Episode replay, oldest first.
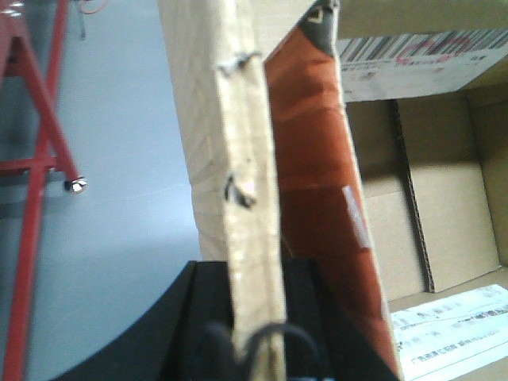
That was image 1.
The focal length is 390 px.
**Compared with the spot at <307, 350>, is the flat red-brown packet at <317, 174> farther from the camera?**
Yep.

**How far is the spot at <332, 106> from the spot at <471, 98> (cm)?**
25.7 centimetres.

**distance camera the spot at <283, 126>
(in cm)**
13.8 centimetres.

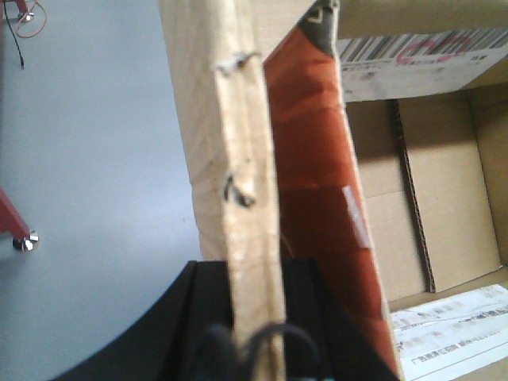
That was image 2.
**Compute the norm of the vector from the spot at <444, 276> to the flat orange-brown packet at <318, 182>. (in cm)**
20.8 centimetres.

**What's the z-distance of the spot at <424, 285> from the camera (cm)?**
28.9 centimetres.

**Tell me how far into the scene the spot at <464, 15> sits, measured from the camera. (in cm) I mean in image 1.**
21.2 centimetres.

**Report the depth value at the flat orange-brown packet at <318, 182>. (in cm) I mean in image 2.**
13.8 centimetres.

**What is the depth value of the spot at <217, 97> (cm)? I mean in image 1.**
9.2 centimetres.

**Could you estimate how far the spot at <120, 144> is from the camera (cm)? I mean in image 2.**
108.3 centimetres.

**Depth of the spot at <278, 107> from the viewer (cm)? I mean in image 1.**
14.2 centimetres.

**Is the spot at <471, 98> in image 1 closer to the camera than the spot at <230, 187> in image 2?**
Nope.

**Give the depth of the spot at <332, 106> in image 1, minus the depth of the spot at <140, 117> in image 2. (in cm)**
-98.3 centimetres.

